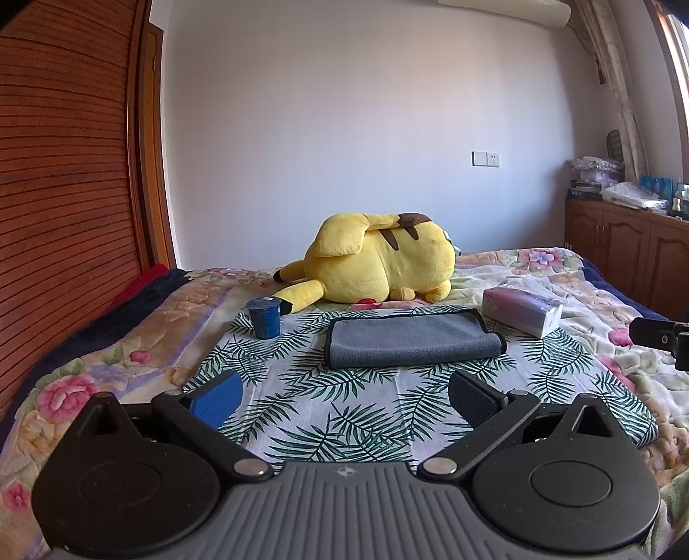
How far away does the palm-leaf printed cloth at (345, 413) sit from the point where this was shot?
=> 14.3 in or so.
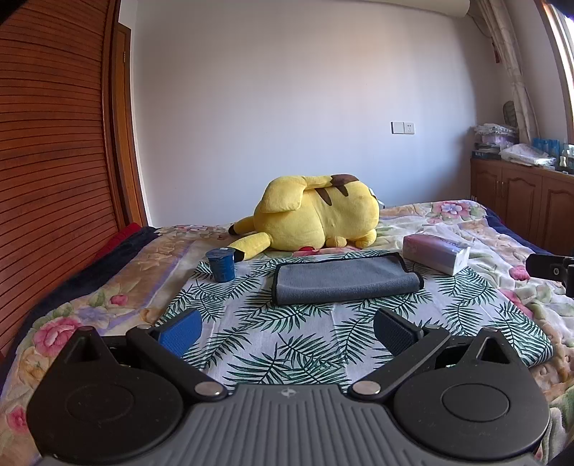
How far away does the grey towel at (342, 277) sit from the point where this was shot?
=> 20.4 in or so.
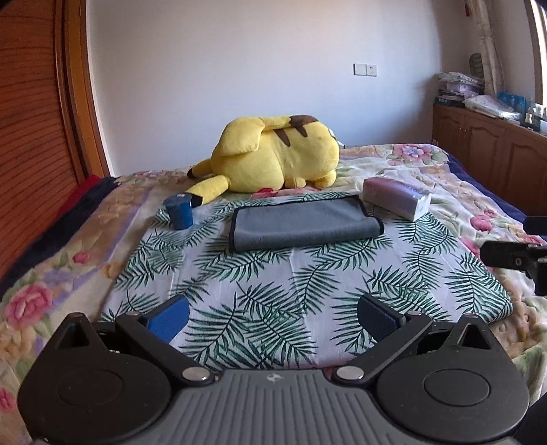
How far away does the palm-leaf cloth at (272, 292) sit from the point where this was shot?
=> 14.0 in or so.
